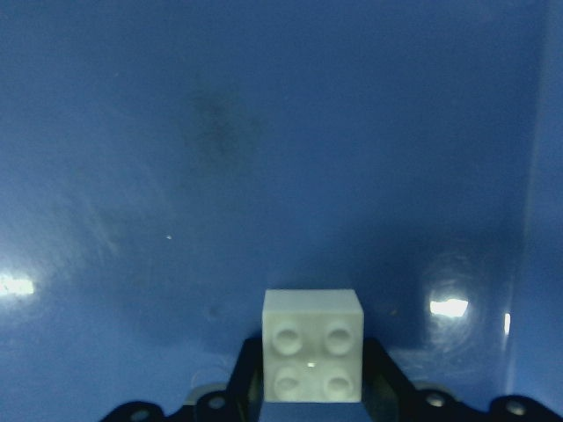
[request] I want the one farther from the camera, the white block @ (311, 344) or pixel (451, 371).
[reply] Pixel (451, 371).
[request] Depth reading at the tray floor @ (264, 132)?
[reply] 14.1 centimeters.
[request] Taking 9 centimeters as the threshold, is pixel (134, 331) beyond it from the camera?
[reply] Yes.
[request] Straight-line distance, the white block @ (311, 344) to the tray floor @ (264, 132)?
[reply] 7.2 centimeters.
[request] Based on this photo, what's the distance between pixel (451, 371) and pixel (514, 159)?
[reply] 8.2 centimeters.
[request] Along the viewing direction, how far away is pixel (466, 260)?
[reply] 14.7 centimeters.
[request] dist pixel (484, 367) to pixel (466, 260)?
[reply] 4.3 centimeters.
